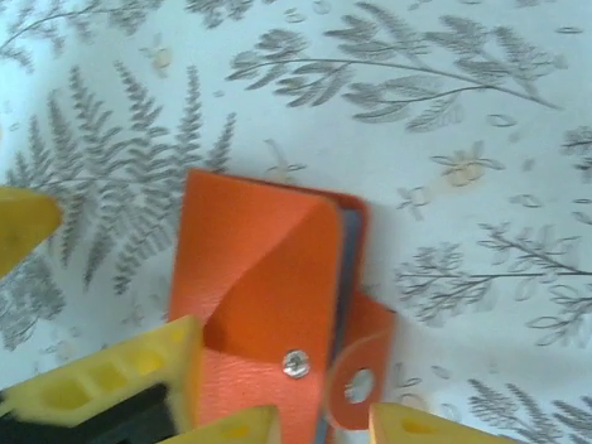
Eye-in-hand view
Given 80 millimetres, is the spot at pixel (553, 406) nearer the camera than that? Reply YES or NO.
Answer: NO
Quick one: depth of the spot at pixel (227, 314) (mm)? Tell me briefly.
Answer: Approximately 163 millimetres.
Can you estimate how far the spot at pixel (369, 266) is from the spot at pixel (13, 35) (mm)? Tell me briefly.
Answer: Close to 222 millimetres.
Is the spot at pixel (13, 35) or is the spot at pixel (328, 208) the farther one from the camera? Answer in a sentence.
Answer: It would be the spot at pixel (13, 35).
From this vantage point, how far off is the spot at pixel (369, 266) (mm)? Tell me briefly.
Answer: Maybe 155 millimetres.
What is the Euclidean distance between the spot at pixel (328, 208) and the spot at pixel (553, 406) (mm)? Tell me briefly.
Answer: 81 millimetres
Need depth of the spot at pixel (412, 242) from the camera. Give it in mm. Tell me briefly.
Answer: About 148 millimetres.
